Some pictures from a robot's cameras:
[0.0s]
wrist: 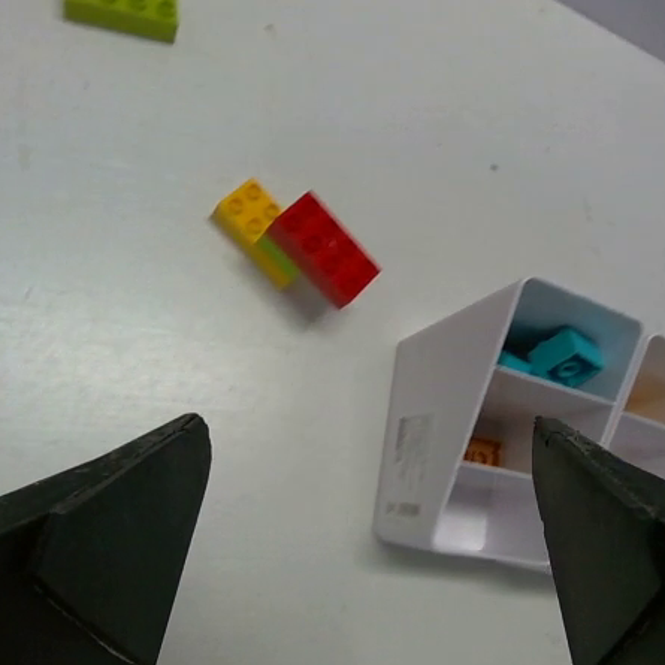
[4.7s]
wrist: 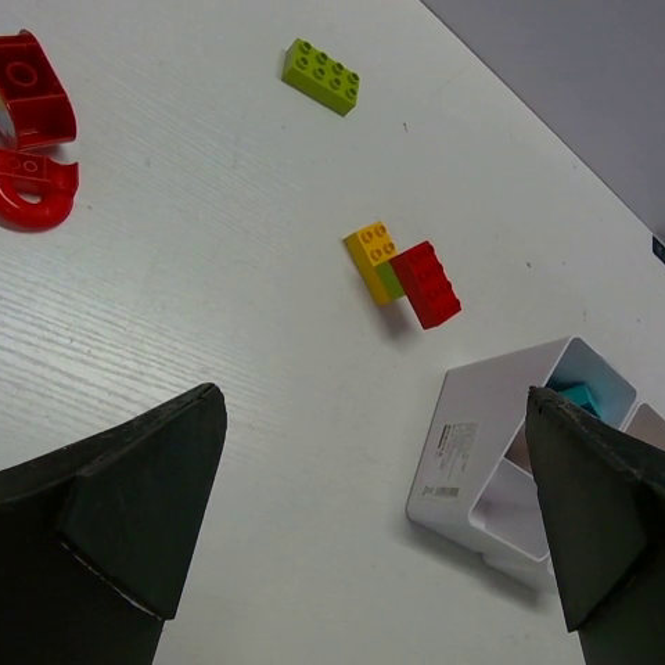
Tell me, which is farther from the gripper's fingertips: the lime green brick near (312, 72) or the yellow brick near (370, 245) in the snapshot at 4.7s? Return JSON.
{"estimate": "lime green brick"}

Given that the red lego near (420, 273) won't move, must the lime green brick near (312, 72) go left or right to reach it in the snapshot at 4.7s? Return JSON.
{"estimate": "right"}

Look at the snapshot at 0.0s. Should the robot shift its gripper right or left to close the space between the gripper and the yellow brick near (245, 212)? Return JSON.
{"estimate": "left"}

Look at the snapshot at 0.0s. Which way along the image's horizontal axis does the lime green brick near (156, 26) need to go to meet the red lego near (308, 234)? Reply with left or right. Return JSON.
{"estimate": "right"}

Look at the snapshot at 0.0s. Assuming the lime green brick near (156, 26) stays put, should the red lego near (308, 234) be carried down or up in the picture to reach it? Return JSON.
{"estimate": "up"}

